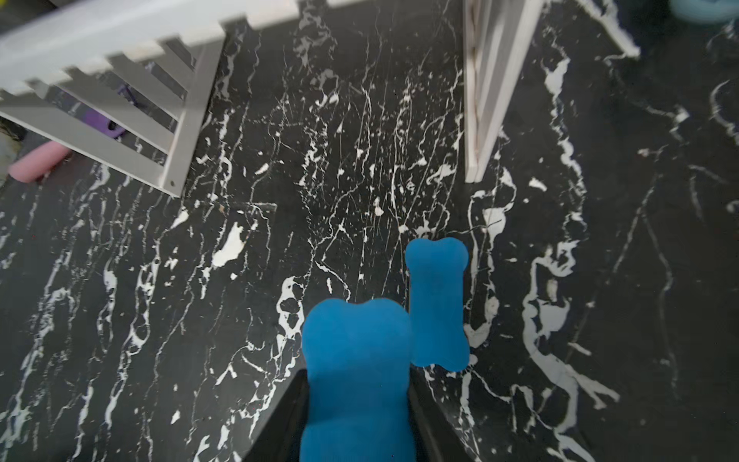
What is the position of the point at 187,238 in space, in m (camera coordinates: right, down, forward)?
(-0.167, 0.004, 0.253)

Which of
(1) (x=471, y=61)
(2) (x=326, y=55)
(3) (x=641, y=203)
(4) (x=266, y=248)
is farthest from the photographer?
(2) (x=326, y=55)

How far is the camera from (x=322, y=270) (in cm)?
20.1

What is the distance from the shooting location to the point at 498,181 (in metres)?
0.180

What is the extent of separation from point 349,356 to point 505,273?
0.128 metres

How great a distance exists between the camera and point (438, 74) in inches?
8.48

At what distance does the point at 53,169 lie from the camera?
36.8 centimetres

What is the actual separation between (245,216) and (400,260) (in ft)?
0.485

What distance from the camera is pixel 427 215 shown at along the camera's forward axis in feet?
0.617

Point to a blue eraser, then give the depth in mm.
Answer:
(356, 359), 80 mm

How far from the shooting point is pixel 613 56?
7.02 inches

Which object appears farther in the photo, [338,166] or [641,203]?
[338,166]

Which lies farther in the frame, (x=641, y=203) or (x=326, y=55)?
(x=326, y=55)

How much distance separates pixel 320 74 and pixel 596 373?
0.976 feet

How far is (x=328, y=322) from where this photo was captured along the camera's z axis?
0.085 meters

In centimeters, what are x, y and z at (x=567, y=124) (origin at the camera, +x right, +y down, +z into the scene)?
(14.3, -6.9, 17.6)

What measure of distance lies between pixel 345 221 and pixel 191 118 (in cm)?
21.4

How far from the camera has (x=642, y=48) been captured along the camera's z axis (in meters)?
0.174
